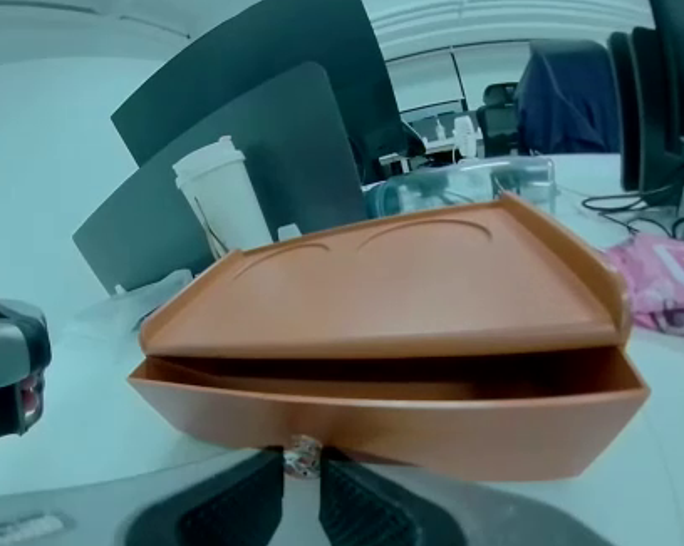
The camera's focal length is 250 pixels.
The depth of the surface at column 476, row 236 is 14.6 cm.
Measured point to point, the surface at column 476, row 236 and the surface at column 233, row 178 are 25.8 cm apart.
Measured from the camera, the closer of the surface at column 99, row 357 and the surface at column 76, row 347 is the surface at column 99, row 357.
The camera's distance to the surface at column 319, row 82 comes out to 28.8 cm.
